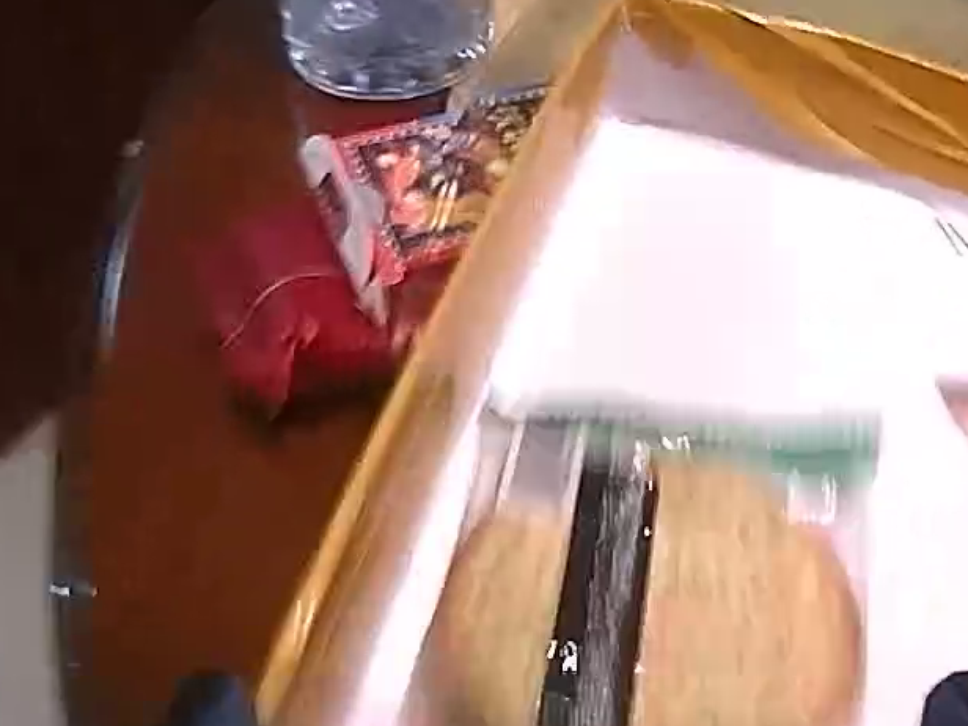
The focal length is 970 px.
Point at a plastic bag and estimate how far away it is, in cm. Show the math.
Location: (643, 659)
Edges: (427, 638), (862, 661)
Apparent size = sqrt((862 - 427)**2 + (661 - 638)**2) = 436 px
Physical size ~ 7.8 cm
Depth = focal length * physical size / apparent size = 970 * 7.8 / 436 = 17.4 cm
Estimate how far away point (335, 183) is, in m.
0.244
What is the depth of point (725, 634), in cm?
16.3
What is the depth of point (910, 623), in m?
0.186
